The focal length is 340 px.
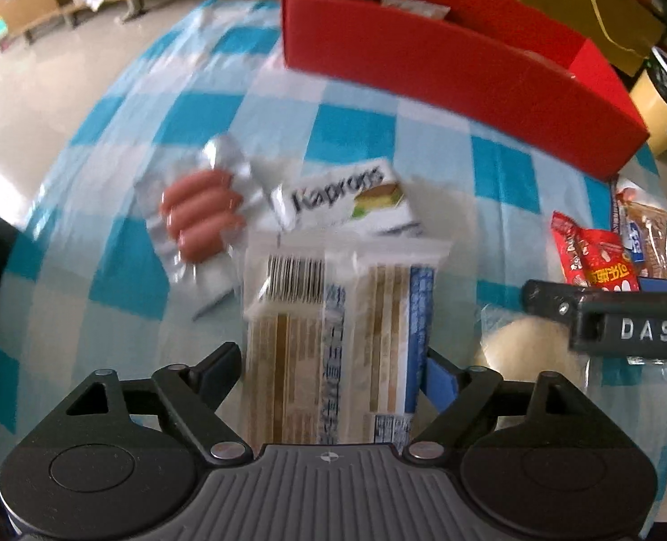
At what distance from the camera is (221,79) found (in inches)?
8.76

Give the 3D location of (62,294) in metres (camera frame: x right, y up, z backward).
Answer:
(-0.168, -0.014, -0.159)

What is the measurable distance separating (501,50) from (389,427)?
225mm

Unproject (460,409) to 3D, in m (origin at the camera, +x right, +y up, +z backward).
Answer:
(0.032, -0.035, -0.076)

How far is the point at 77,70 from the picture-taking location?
0.630 metres

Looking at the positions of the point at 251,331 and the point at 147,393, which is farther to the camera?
the point at 251,331

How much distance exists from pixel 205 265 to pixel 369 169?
3.98 inches

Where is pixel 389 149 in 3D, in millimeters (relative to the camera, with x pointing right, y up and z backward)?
(36, 78, -206)

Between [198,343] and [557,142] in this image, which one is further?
[557,142]

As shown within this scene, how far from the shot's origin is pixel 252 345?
0.431 ft

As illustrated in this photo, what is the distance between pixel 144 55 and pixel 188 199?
21.0 centimetres

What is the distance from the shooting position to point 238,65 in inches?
9.06

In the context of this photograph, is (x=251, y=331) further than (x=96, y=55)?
No

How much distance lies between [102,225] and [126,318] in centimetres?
6.5

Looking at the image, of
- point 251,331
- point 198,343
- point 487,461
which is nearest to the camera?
point 487,461

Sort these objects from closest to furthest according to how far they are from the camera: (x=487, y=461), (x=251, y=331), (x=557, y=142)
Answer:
(x=487, y=461), (x=251, y=331), (x=557, y=142)

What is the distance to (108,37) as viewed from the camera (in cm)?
67.9

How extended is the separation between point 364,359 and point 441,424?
66 mm

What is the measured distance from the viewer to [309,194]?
17.0cm

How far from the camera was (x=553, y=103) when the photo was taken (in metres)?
0.177

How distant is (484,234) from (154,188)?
0.201 m

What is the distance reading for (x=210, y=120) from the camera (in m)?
0.206

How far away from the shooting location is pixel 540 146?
215 mm
